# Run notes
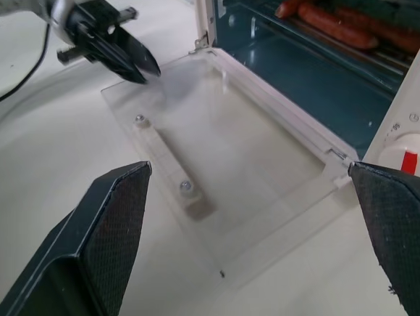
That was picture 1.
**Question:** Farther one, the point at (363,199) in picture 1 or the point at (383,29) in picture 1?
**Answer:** the point at (383,29) in picture 1

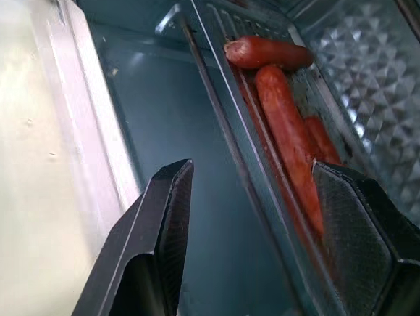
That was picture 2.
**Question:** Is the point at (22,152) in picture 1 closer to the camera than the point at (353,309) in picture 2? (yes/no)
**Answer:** no

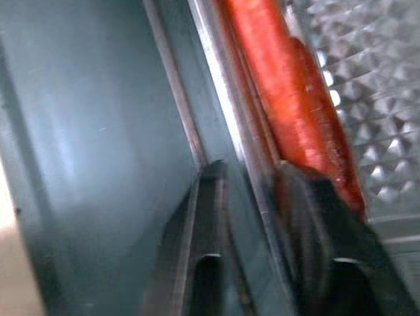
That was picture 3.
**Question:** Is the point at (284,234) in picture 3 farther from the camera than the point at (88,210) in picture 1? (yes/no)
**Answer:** yes

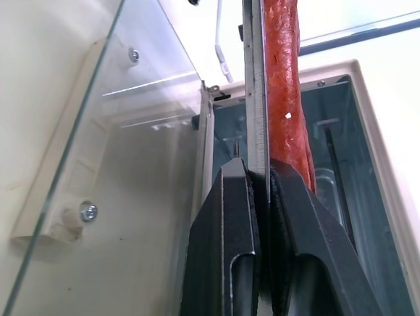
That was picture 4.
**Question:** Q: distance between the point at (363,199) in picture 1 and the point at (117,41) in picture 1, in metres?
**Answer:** 0.322 m

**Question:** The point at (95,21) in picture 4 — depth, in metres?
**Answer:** 0.223 m

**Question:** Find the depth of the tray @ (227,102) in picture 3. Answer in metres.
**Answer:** 0.097 m

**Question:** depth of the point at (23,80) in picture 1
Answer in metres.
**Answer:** 0.413 m

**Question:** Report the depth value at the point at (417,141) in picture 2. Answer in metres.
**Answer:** 0.268 m

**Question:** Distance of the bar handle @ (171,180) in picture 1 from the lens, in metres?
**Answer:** 0.286 m

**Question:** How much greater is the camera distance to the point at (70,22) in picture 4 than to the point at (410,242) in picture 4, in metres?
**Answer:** 0.032 m

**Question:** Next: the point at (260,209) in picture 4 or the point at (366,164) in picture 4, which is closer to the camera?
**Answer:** the point at (260,209) in picture 4

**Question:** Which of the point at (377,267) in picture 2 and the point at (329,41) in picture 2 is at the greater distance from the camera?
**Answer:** the point at (329,41) in picture 2

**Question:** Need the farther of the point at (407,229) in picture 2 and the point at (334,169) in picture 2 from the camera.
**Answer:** the point at (334,169) in picture 2

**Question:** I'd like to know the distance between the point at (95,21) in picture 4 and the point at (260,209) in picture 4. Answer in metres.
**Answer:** 0.219 m

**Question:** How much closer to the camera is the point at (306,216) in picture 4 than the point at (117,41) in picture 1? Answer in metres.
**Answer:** 0.267 m

